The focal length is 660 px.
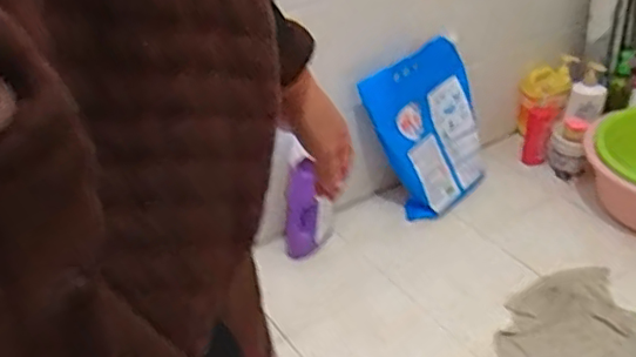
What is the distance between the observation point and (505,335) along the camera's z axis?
142.6cm

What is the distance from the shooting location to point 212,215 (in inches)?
11.05

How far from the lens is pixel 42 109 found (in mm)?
160

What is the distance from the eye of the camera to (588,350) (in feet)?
4.481

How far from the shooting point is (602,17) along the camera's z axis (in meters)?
1.938

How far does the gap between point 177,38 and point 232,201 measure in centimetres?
7.4

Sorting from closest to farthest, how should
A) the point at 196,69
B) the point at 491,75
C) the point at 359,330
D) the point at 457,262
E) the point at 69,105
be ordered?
the point at 69,105 < the point at 196,69 < the point at 359,330 < the point at 457,262 < the point at 491,75

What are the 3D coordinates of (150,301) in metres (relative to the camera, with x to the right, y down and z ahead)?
(-0.068, 0.050, 0.269)

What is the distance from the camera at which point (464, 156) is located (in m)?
1.784

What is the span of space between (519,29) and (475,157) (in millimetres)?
385

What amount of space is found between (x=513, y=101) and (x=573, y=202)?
338 millimetres

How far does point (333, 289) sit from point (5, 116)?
1.449 metres

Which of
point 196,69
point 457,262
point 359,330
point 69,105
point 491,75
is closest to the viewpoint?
point 69,105

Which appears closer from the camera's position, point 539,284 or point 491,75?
point 539,284

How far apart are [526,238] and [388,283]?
1.233ft

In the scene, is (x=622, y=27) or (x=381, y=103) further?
(x=622, y=27)

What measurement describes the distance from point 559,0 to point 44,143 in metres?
1.948

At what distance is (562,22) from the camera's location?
75.76 inches

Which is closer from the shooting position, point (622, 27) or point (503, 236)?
point (503, 236)

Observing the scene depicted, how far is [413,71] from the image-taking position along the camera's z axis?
5.541 ft

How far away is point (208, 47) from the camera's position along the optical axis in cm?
27.7

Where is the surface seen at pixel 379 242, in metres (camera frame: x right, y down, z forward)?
(0.158, 0.164, 1.690)

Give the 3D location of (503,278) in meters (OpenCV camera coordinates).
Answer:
(0.439, 0.237, 1.555)
